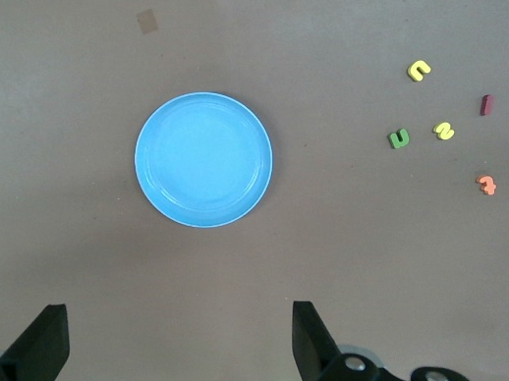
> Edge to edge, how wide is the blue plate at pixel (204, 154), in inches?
approximately 7.8 inches
